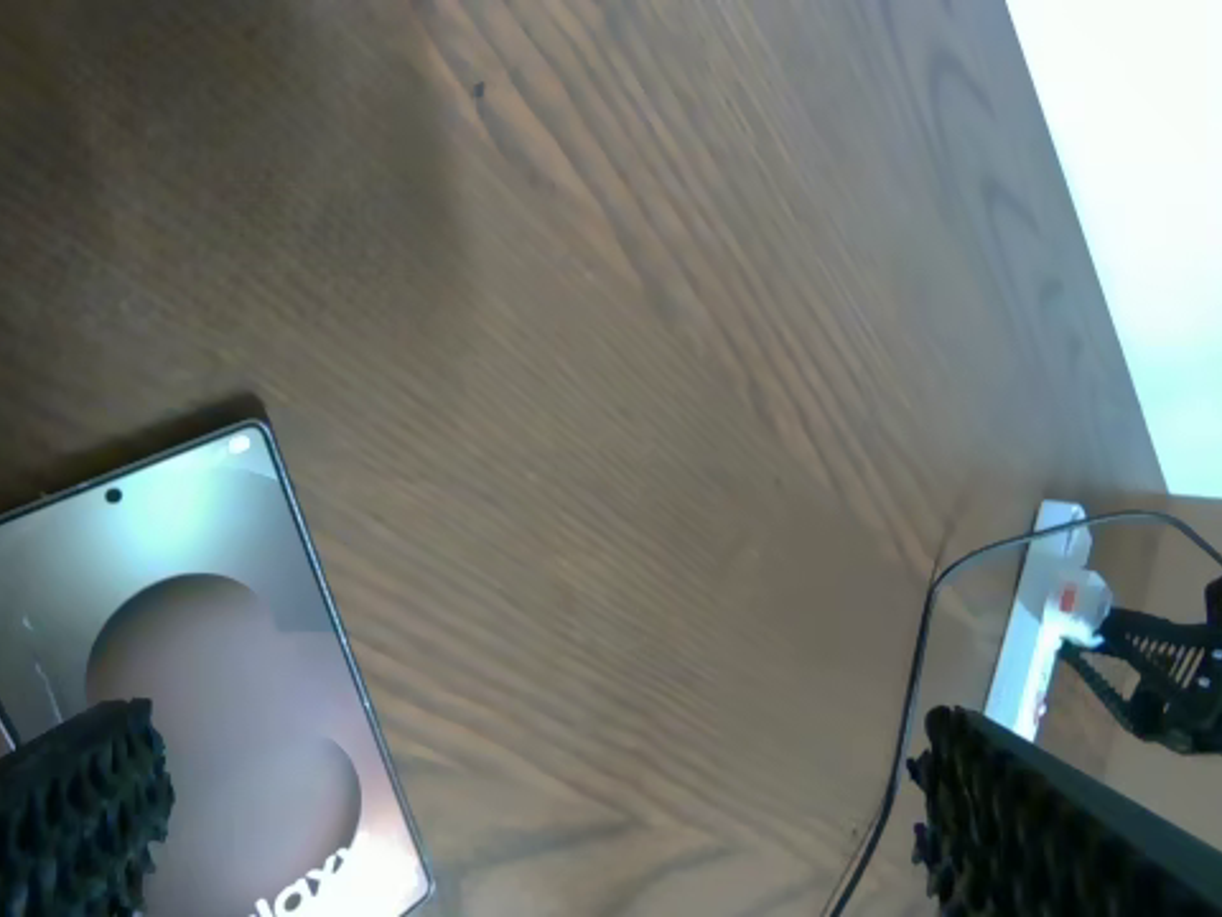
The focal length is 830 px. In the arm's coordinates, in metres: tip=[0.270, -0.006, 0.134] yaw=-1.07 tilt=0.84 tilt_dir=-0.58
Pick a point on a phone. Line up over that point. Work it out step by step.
Phone: pixel (138, 589)
Going straight down, the gripper lands at: (150, 562)
Offset right in the image ≈ -0.003 m
Offset up in the image ≈ -0.006 m
Image right, in the arm's axes = (cos(yaw), sin(yaw)) = (cos(-1.07), sin(-1.07)) = (0.480, -0.877)
Image up, in the arm's axes = (-sin(yaw), cos(yaw)) = (0.877, 0.480)
Move = offset right * image right + offset up * image up = -0.003 * (0.480, -0.877) + (-0.006) * (0.877, 0.480) = (-0.007, 0.000) m
Goal = tip + move = (0.270, -0.006) + (-0.007, 0.000) = (0.263, -0.006) m
Length of the move = sqrt((-0.007)^2 + 0.000^2) = 0.007 m
Lined up before the move (within 0.02 m)? 0.007 < 0.02, so yes
